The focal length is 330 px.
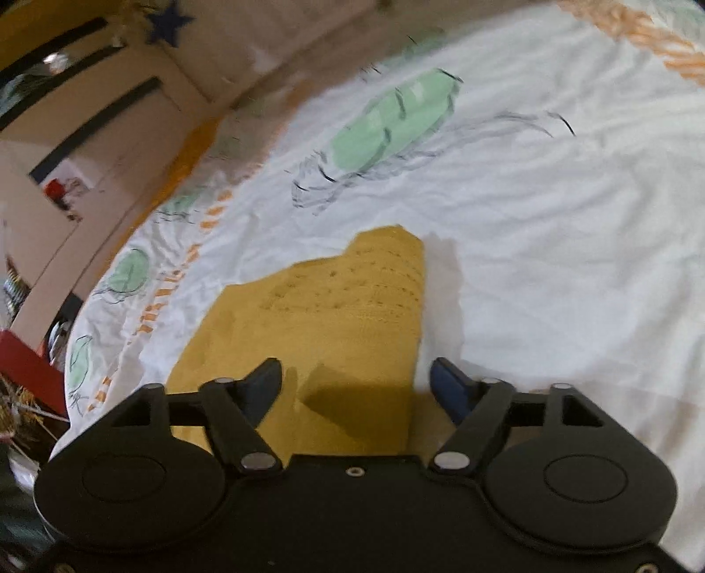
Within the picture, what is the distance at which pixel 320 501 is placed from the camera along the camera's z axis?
0.05 metres

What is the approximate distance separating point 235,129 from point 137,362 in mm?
936

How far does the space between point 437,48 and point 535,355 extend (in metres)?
0.76

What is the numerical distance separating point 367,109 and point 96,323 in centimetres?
69.6

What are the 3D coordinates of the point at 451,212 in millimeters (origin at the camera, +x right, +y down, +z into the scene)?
(69, -55, 228)

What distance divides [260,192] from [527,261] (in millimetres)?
518

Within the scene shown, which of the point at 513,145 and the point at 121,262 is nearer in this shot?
the point at 513,145

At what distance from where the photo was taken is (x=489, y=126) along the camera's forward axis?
0.28m

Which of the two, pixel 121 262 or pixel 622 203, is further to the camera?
pixel 121 262

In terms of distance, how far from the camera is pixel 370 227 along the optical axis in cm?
28.6

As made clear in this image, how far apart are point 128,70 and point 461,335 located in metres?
1.60

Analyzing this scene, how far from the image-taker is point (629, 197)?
14.0cm

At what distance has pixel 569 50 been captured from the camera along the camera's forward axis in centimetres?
28.9

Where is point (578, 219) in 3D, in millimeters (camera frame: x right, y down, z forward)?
(128, -40, 156)

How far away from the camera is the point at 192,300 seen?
0.43 meters

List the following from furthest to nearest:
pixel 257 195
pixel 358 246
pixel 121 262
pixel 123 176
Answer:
pixel 123 176 > pixel 121 262 > pixel 257 195 > pixel 358 246

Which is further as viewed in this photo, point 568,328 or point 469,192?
point 469,192

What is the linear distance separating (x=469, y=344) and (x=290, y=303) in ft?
0.36

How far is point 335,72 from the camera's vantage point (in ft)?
3.13

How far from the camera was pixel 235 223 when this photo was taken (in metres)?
0.53

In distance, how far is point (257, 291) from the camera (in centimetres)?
27.3

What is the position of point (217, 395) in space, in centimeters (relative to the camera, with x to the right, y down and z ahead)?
(-4.0, 3.0, 8.4)

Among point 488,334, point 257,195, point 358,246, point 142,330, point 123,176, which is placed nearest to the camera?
point 488,334
